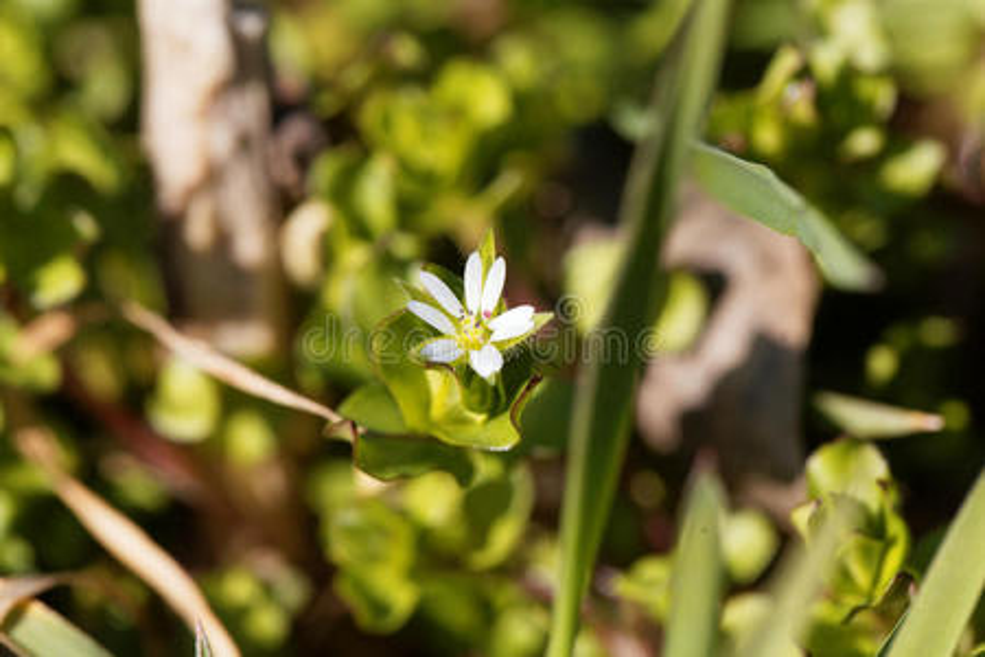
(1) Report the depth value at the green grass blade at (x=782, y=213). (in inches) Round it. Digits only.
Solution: 4
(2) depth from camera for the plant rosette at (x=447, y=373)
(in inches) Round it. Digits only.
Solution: 4
